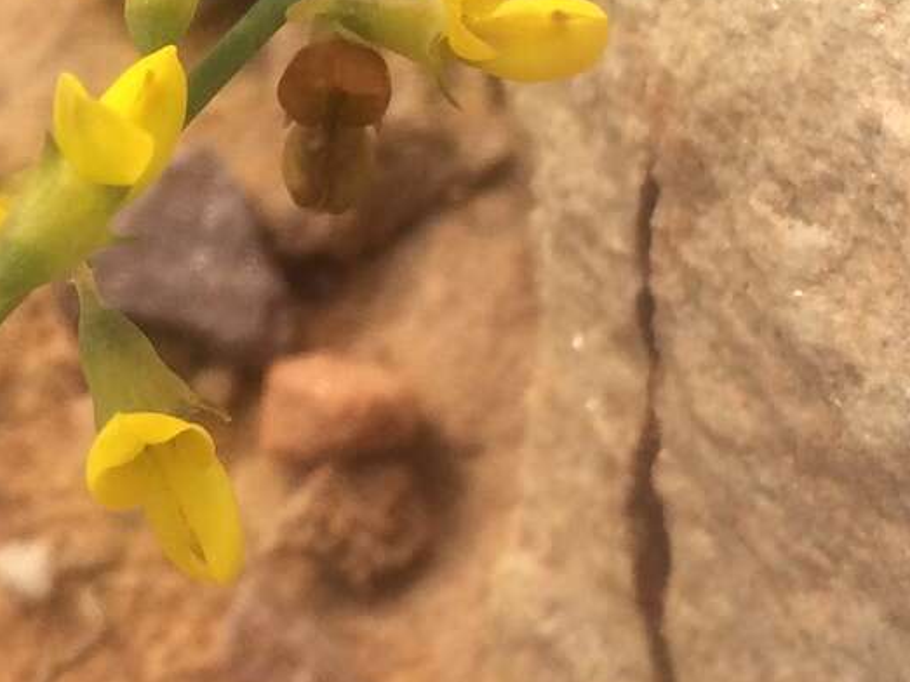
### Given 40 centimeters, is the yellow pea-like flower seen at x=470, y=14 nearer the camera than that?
yes

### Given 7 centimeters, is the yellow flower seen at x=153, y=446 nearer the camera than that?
no

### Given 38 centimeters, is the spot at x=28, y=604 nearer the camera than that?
yes

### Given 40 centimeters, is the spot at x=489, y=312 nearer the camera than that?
yes

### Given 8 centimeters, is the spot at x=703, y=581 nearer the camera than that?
no

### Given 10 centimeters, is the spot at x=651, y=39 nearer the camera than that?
no

